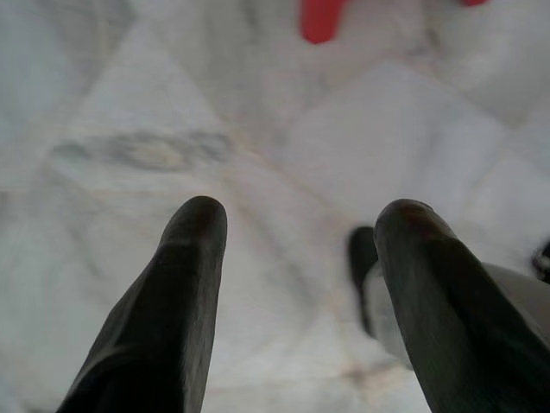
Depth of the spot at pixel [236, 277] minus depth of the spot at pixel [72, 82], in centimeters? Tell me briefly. -18.3cm.
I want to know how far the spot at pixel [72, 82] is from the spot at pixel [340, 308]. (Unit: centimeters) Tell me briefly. Around 78.3cm, point to point.
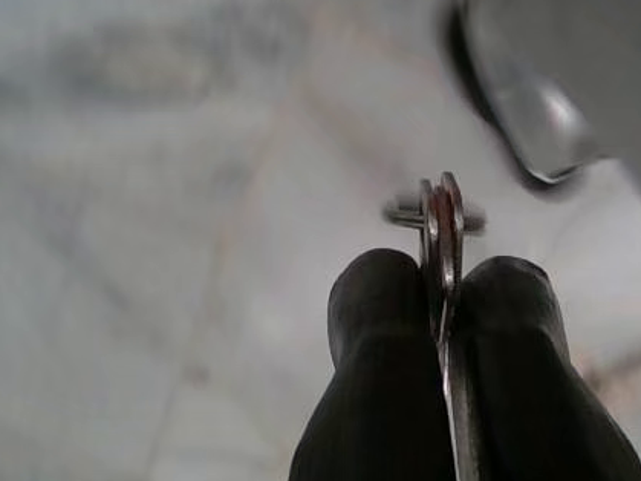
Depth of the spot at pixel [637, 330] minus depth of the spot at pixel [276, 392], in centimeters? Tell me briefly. -11.1cm.
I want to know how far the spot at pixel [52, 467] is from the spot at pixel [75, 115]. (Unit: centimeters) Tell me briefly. Around 50.0cm, point to point.
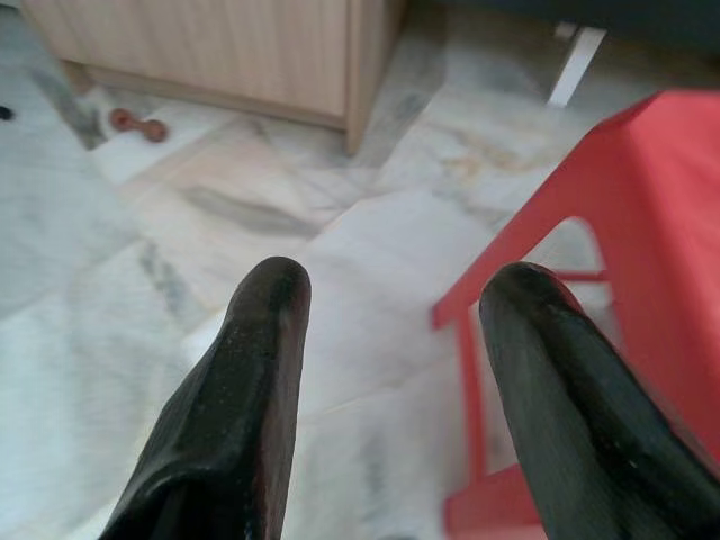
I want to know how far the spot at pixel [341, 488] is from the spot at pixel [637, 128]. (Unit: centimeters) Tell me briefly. Around 51.7cm, point to point.
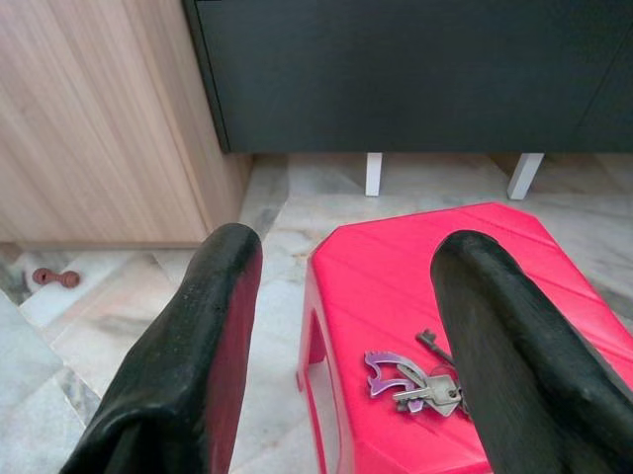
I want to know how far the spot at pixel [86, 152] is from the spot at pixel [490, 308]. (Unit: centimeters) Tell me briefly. Around 83.5cm, point to point.
